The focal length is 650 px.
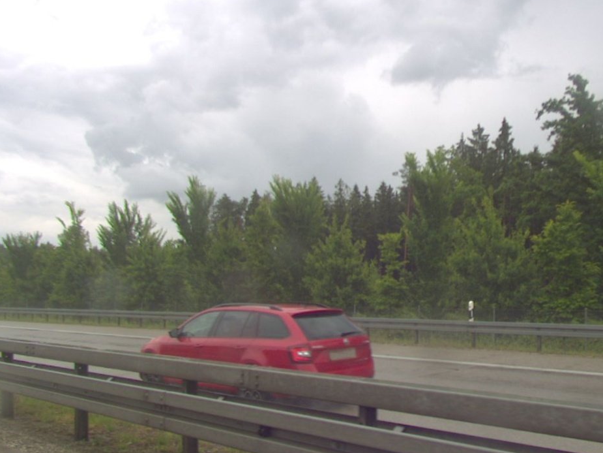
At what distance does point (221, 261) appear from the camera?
3113 centimetres

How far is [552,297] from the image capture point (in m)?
19.6

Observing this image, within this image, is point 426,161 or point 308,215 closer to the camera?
point 426,161

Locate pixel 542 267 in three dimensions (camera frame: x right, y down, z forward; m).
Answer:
(7.87, 1.27, 20.47)

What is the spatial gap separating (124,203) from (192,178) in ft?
25.9

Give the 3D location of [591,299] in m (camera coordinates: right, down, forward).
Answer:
(8.67, 2.08, 18.55)

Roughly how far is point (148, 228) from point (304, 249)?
13.7 meters

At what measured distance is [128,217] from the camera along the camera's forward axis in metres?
39.3

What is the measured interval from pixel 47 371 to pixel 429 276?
13278 millimetres

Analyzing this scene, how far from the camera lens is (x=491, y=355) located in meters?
6.42

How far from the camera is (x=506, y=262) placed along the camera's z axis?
20.9 meters

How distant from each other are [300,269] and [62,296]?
22.0 meters

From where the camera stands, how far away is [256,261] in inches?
1170

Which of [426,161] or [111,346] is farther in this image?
[426,161]

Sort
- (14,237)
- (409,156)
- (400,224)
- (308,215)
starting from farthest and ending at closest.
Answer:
1. (14,237)
2. (308,215)
3. (400,224)
4. (409,156)

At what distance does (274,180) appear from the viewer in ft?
93.6

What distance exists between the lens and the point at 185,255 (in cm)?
3323

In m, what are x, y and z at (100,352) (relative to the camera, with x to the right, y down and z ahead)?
(-5.51, 3.39, 18.53)

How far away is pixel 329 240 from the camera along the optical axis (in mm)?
29005

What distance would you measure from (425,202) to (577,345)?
20210 mm

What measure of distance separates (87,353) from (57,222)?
28277 millimetres

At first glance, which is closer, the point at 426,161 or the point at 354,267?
the point at 426,161

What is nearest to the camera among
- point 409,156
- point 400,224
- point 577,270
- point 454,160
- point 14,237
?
point 577,270
